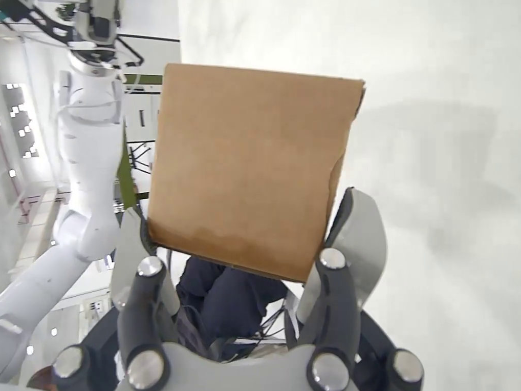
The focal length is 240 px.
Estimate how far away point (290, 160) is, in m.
0.099
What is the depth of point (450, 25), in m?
0.137
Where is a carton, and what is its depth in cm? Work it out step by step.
Pixel: (252, 162)
Edge pixels: (238, 267), (265, 70)
Span in the image = sqrt((265 - 238)**2 + (267 - 70)**2) = 199 px
Physical span ~ 8.3 cm
Distance = focal length * physical span / span in the image = 240 * 8.3 / 199 = 10.0 cm
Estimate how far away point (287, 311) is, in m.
0.820
